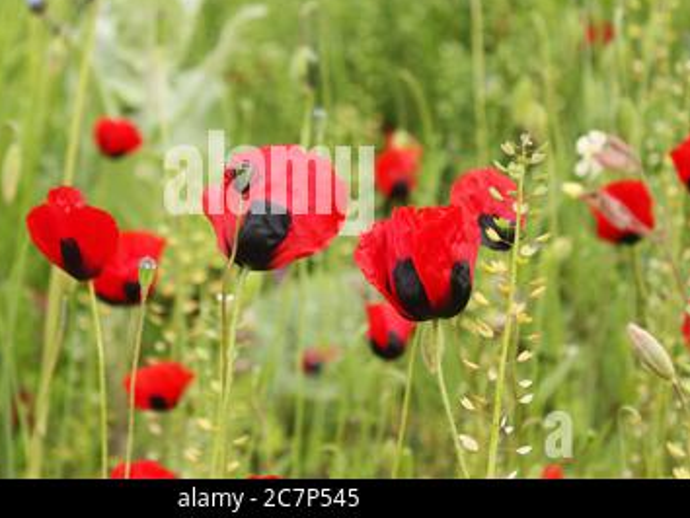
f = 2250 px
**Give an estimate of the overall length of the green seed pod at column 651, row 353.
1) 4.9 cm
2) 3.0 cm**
2

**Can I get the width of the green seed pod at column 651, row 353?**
1.0 cm

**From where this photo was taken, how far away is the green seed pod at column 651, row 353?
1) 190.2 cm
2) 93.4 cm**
2

